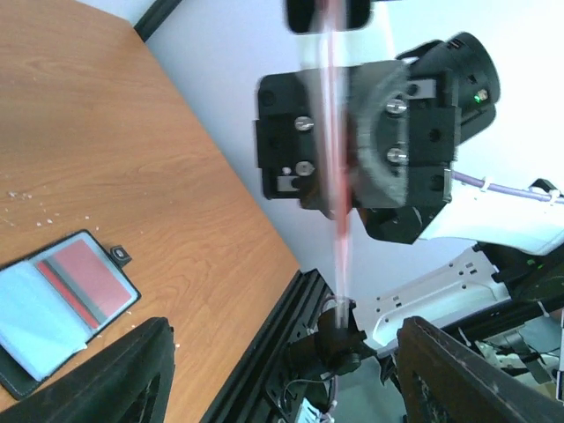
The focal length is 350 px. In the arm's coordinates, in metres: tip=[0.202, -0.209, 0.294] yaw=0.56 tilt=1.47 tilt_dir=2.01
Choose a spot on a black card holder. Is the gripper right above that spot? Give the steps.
Black card holder: at (18, 382)
Where the gripper would land: below the image
Gap right in the image: about -0.001 m
Gap up in the image: about 0.091 m
Image right, in the arm's axes = (cos(yaw), sin(yaw)) = (cos(0.56), sin(0.56)) = (0.847, 0.531)
Image up, in the arm's axes = (-sin(yaw), cos(yaw)) = (-0.531, 0.847)
Move = gap right * image right + gap up * image up = -0.001 * (0.847, 0.531) + 0.091 * (-0.531, 0.847) = (-0.049, 0.077) m
Target = tip + move = (0.202, -0.209) + (-0.049, 0.077) = (0.153, -0.132) m
Distance to move = sqrt((-0.049)^2 + 0.077^2) = 0.091 m
Lined up (within 0.02 m)? 0.091 >= 0.02, so no
